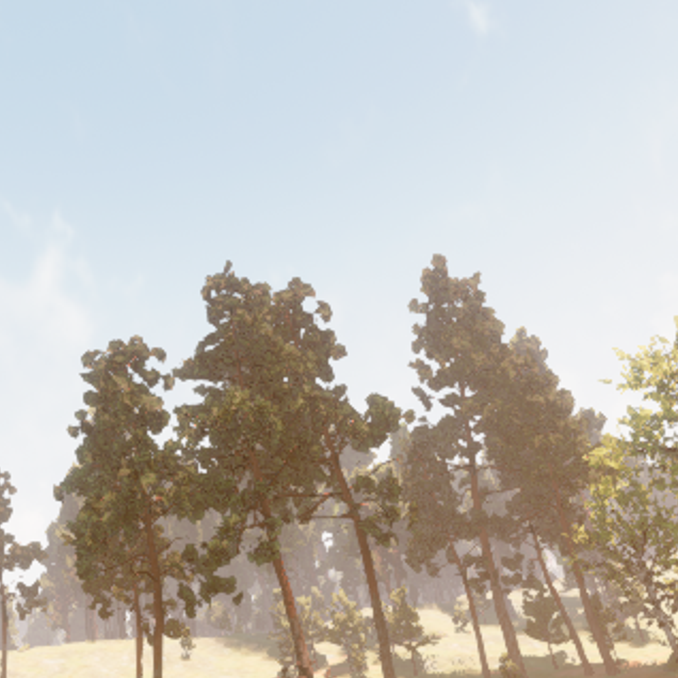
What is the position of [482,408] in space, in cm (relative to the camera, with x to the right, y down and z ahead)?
(1396, 725, 6773)

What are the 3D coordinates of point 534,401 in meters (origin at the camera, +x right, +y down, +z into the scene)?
(17.64, 6.16, 63.17)

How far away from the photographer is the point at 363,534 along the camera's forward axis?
162 feet

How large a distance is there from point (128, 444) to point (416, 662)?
153 ft

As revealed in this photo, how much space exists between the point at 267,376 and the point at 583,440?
30418mm

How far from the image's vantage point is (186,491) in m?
42.1

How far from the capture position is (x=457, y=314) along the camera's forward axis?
72.0 m

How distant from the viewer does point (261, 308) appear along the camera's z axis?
54.1 meters

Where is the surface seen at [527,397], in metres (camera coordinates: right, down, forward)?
(17.10, 5.79, 63.36)

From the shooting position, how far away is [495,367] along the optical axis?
67.7 metres

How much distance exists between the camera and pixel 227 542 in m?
40.0

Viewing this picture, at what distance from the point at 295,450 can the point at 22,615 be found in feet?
124

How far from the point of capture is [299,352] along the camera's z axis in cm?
5620

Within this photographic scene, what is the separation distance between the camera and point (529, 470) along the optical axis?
6088 cm

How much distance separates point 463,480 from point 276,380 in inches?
1100

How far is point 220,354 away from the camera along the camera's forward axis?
52.1m

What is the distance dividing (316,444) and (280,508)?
8.34 meters

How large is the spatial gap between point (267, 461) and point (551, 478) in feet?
88.0
